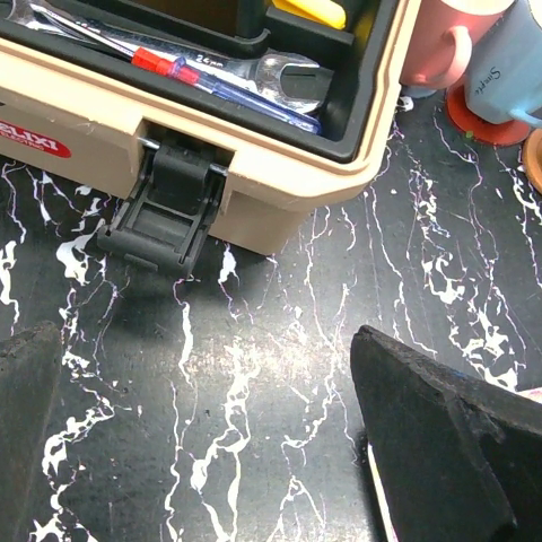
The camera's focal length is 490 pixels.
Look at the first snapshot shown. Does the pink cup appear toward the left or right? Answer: Right
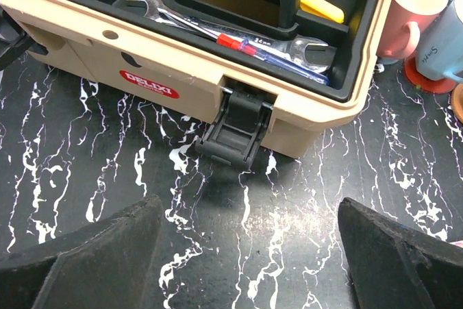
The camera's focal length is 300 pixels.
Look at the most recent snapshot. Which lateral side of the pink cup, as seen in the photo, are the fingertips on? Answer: Left
